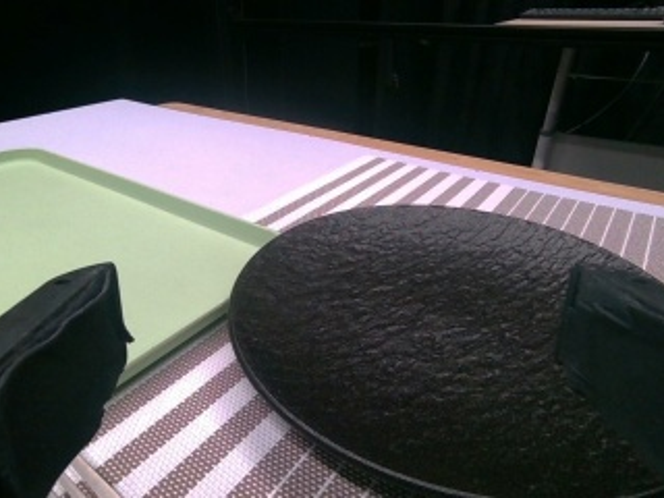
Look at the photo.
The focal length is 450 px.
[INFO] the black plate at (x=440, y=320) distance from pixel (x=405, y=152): 0.32 m
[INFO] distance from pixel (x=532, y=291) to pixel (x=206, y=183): 0.28 m
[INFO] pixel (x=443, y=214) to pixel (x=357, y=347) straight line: 0.13 m
